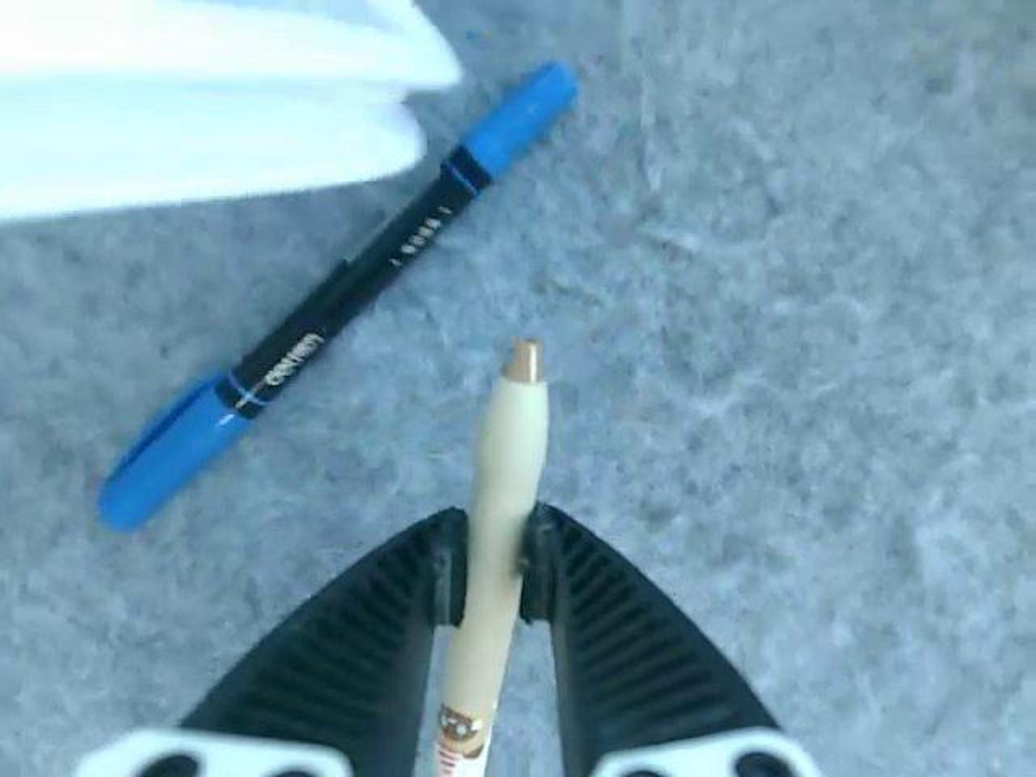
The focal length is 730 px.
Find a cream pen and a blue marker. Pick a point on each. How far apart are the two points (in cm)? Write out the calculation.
Cream pen: pixel (505, 455), depth ≈ 11.8 cm
Blue marker: pixel (342, 292), depth ≈ 15.3 cm
Offset across the image ≈ 4.8 cm
Depth offset = 15.3 − 11.8 = 3.5 cm
Distance = √(offset across the image² + depth offset²) = √(4.8² + 3.5²) = 5.9 cm
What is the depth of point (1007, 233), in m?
0.16
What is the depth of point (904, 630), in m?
0.17
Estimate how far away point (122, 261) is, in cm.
16.2
